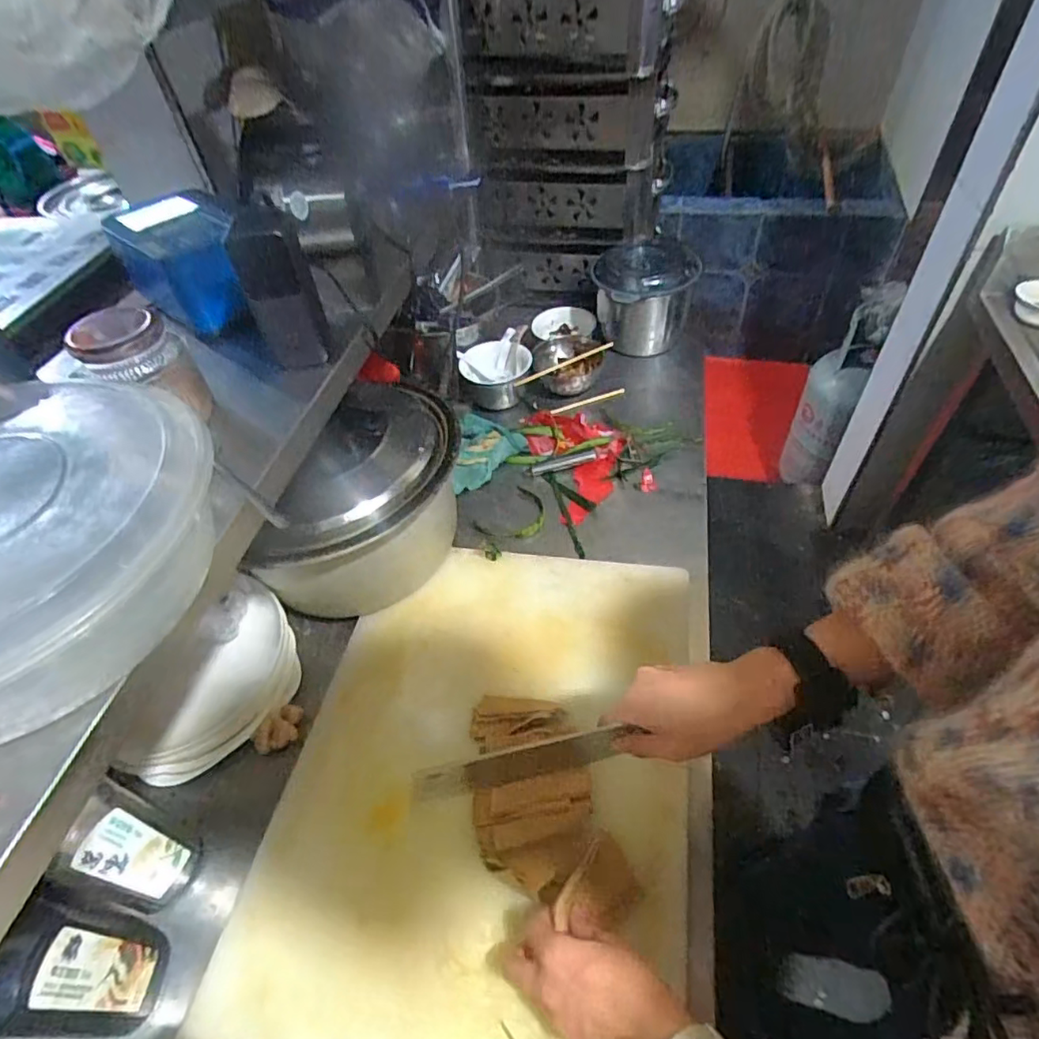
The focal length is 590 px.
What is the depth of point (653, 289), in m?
0.98
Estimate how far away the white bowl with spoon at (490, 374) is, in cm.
99.5
